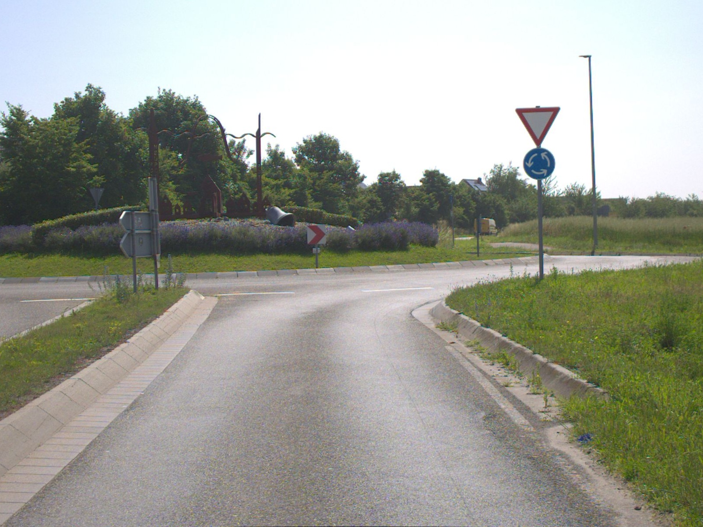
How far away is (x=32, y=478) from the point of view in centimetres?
778

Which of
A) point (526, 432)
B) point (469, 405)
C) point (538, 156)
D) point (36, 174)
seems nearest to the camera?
point (526, 432)

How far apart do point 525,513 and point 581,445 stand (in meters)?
2.13

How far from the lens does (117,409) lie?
36.1 ft

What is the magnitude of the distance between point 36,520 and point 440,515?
1805mm

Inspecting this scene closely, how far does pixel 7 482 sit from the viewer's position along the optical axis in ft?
24.9

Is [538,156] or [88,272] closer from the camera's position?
[538,156]

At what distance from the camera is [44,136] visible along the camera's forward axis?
75.9 metres

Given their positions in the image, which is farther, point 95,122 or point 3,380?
point 95,122

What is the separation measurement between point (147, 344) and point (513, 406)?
21.0 feet

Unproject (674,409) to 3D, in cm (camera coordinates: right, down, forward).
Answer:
(201, 90, 938)

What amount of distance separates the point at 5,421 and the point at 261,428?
1651 mm

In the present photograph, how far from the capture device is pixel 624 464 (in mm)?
8394

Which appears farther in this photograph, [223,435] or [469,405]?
[469,405]

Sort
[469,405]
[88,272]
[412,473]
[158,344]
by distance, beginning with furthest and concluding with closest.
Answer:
1. [88,272]
2. [158,344]
3. [469,405]
4. [412,473]

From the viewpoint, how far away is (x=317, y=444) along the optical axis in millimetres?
9074

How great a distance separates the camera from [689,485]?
7418 mm

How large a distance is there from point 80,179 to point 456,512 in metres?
68.9

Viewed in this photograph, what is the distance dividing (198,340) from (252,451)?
9.92 meters

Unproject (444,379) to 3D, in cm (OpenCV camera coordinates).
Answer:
(82, 101, 1325)

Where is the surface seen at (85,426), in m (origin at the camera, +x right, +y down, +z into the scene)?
(-1.76, 1.07, 9.96)

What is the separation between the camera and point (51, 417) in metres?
10.1

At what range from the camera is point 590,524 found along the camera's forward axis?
6.49 m
